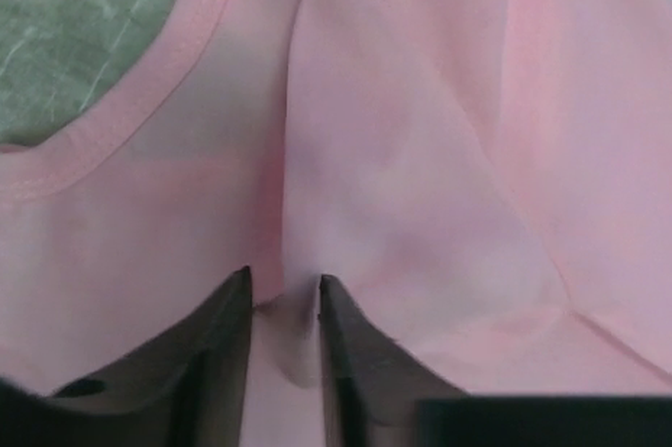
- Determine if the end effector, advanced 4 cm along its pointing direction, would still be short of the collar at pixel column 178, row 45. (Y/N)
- Y
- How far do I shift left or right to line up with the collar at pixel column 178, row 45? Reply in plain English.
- Roughly 3.4 cm to the left.
